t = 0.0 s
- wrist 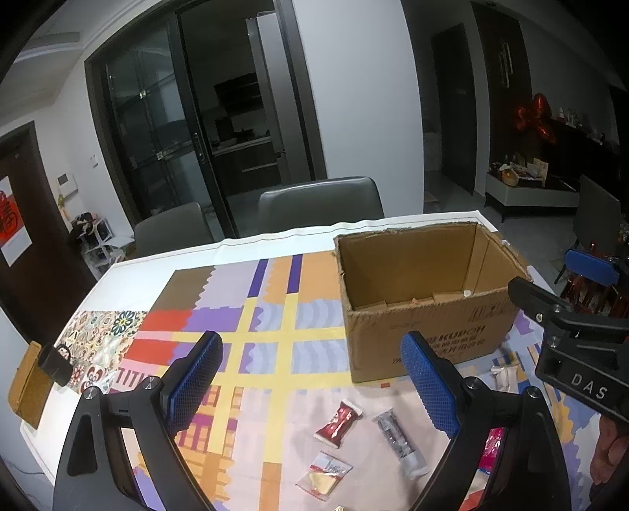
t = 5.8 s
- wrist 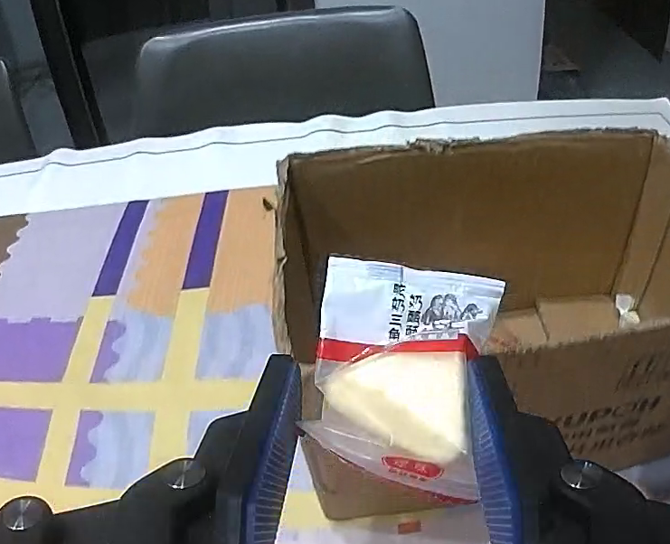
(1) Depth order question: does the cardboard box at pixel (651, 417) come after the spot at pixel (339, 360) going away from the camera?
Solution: yep
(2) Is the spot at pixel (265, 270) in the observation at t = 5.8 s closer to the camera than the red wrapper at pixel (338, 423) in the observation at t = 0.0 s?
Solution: nope
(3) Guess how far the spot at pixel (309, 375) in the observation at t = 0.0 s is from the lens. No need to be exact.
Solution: 33 centimeters
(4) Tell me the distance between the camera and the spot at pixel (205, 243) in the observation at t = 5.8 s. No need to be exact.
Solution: 50 centimeters
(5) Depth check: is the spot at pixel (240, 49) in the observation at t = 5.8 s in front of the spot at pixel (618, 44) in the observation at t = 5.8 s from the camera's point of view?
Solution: yep
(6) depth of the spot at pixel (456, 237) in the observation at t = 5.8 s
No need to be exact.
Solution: 34 centimeters
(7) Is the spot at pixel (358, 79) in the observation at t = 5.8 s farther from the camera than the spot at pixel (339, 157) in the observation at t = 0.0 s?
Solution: nope
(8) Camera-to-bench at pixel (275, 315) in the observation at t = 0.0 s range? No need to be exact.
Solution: 44 centimeters
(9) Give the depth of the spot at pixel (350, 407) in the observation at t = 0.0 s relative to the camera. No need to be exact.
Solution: 27 centimeters
